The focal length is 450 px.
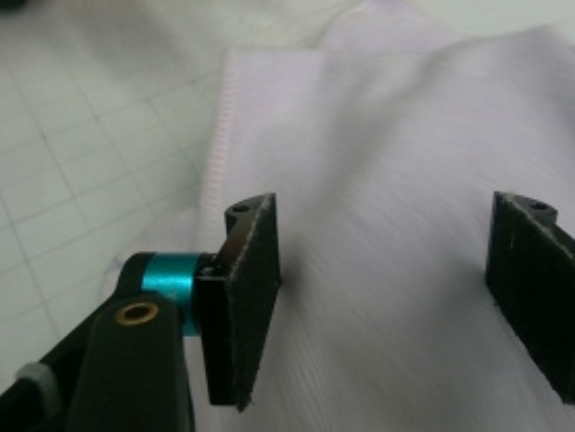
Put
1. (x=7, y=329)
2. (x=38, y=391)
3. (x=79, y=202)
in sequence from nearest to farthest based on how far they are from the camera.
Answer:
(x=38, y=391)
(x=7, y=329)
(x=79, y=202)

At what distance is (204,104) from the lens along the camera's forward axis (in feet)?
0.753

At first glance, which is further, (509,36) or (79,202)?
(509,36)

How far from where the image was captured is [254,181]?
192 mm

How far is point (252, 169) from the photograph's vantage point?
0.195m

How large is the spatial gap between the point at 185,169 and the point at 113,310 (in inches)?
5.65

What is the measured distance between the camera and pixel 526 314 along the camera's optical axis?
8.4 centimetres

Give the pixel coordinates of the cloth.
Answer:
(416,109)

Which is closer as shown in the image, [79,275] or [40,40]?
[79,275]

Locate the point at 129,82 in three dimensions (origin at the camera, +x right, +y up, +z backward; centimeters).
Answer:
(-8.0, 6.9, -24.0)

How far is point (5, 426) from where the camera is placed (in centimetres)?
6.1

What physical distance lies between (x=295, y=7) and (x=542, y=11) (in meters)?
0.165

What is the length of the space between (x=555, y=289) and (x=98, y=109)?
21.8 centimetres

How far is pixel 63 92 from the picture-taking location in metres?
0.236

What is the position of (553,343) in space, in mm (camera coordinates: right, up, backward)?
(46, -22, -73)

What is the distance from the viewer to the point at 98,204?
19.9 centimetres

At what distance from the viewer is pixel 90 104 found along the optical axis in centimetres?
23.1
